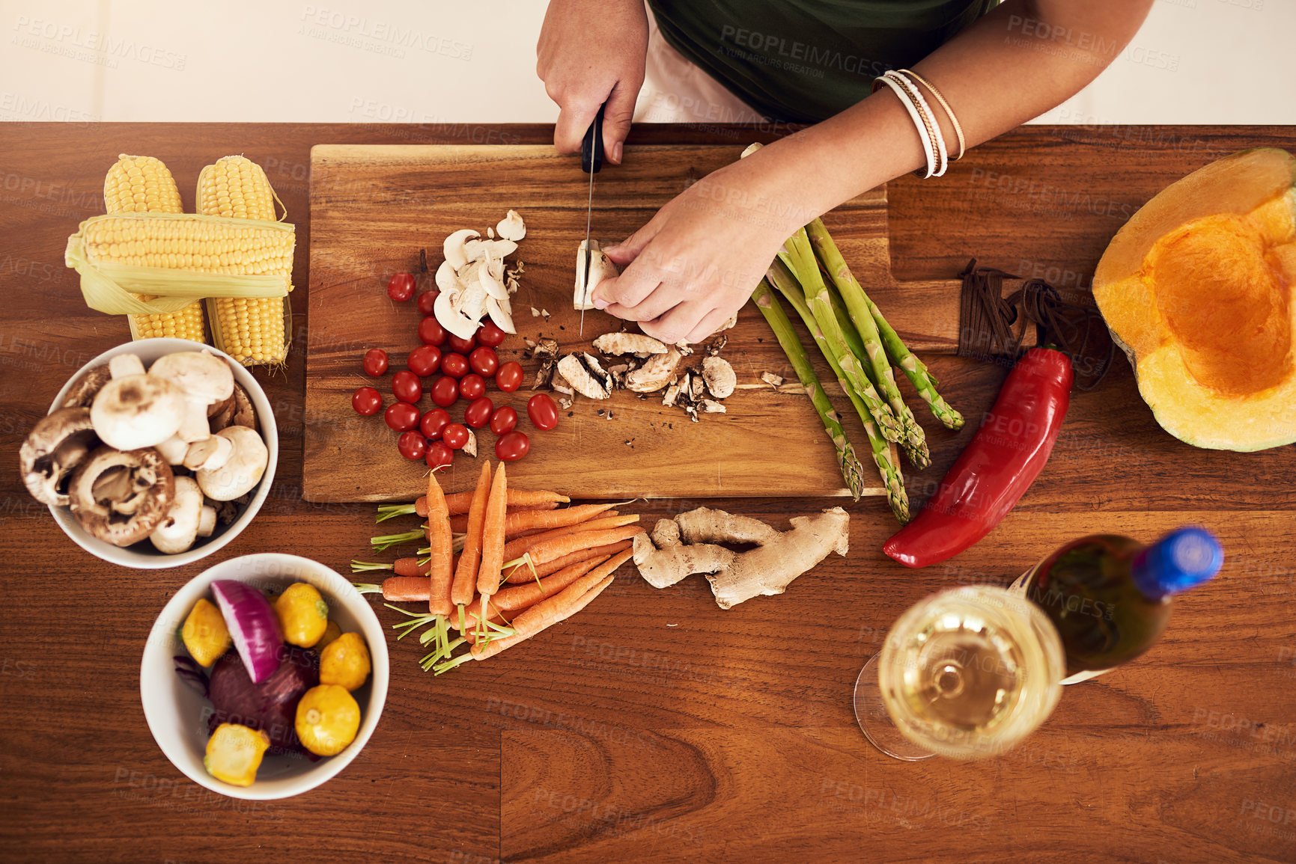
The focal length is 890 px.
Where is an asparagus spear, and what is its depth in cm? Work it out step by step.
Location: (859, 405)
Edge pixels: (776, 260), (906, 520)
Span in the image = √((906 - 776)² + (520 - 260)²) = 291 px
Physical span ≈ 20.9 cm
Distance = focal length · physical span / span in the image = 890 · 20.9 / 291 = 63.9 cm
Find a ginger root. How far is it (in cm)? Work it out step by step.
Location: (732, 566)
Edge pixels: (636, 559), (847, 543)
Span in the image = √((847 - 636)² + (559 - 543)²) = 212 px
Physical span ≈ 14.8 cm
Distance = focal length · physical span / span in the image = 890 · 14.8 / 212 = 62.1 cm
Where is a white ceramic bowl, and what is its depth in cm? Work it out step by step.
Location: (189, 708)
Edge pixels: (159, 743), (363, 598)
Span in the image = √((363 - 159)² + (743 - 598)²) = 250 px
Physical span ≈ 14.7 cm
Distance = focal length · physical span / span in the image = 890 · 14.7 / 250 = 52.3 cm
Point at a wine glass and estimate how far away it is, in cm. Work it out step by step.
Location: (962, 676)
Edge pixels: (861, 723), (1055, 632)
Span in the image = √((1055 - 861)² + (723 - 632)²) = 214 px
Physical span ≈ 12.9 cm
Distance = focal length · physical span / span in the image = 890 · 12.9 / 214 = 53.6 cm
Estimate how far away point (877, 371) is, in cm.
65.1
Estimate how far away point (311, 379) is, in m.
0.65
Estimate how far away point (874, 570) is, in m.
0.65
